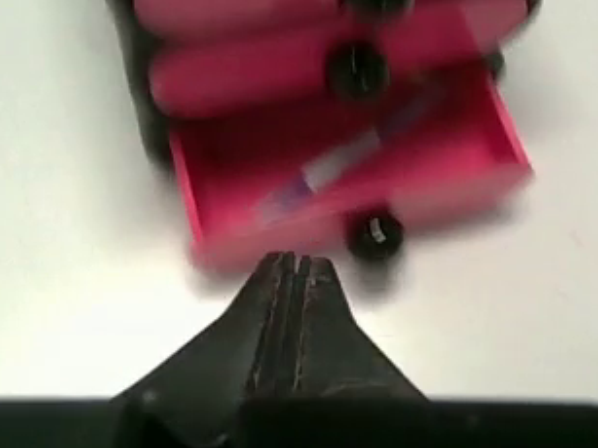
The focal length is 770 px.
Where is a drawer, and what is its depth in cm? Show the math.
Pixel: (343, 57)
Edges: (152, 91), (517, 30)
Apparent size = √((517 - 152)² + (91 - 30)²) = 370 px
Physical size ≈ 17.6 cm
Distance from the camera = focal length × physical size / apparent size = 770 × 17.6 / 370 = 36.6 cm
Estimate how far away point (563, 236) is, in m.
0.421
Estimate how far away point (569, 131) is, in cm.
45.1
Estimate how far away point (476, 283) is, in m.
0.404
